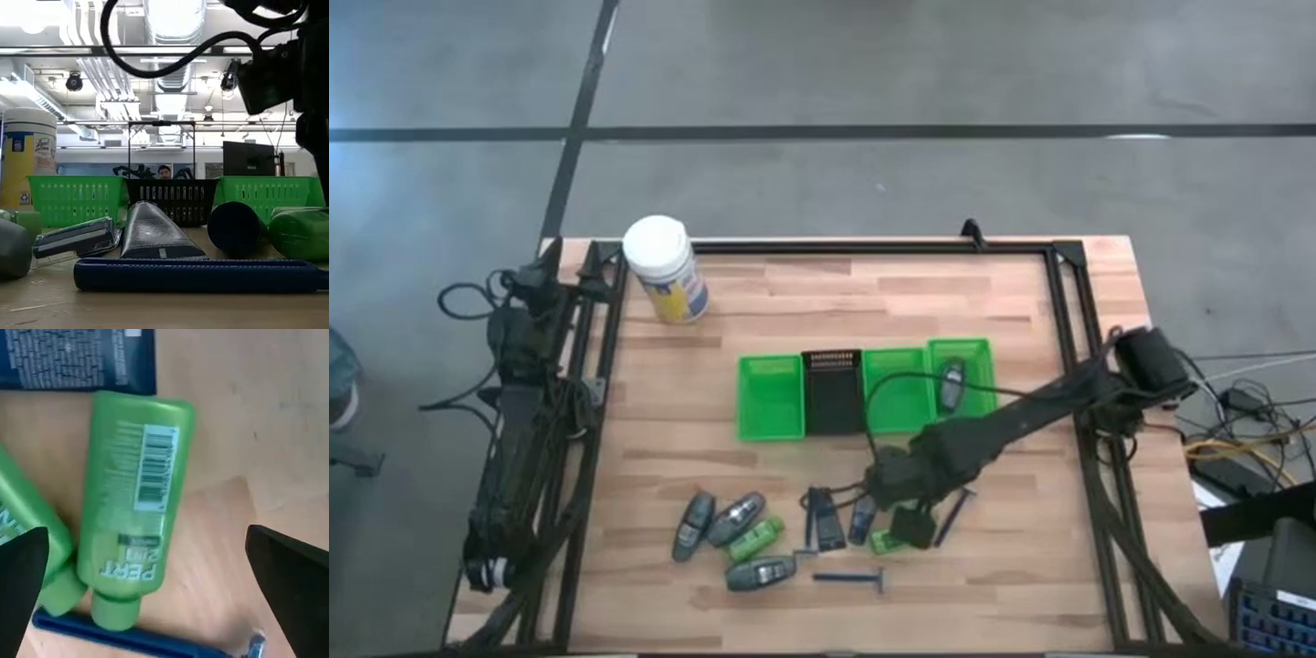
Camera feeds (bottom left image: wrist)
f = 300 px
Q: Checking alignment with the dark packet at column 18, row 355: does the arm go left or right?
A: left
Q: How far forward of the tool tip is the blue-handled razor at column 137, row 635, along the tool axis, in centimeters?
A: roughly 2.0 cm
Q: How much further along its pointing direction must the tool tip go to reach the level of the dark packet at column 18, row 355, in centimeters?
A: roughly 1.9 cm
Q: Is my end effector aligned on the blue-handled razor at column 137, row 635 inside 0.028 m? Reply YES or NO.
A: NO
